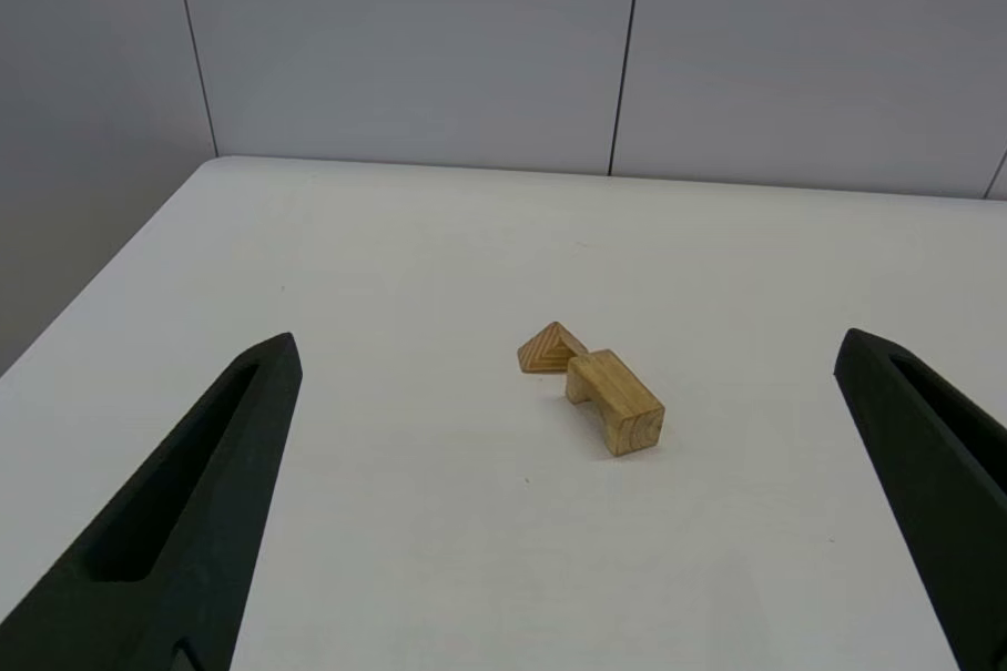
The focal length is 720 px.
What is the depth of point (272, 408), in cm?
10.8
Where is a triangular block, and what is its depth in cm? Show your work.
Position in the image: (552, 345)
Edge pixels: (526, 372), (572, 335)
Span in the image = √((572 − 526)² + (372 − 335)²) = 59 px
Physical span ≈ 3.8 cm
Distance = focal length × physical span / span in the image = 720 × 3.8 / 59 = 46.4 cm
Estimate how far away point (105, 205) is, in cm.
75.5
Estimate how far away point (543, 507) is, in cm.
37.8
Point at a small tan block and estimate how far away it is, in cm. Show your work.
Position in the image: (601, 382)
Edge pixels: (579, 356), (650, 446)
Span in the image = √((650 − 579)² + (446 − 356)²) = 115 px
Physical span ≈ 6.7 cm
Distance = focal length × physical span / span in the image = 720 × 6.7 / 115 = 41.9 cm
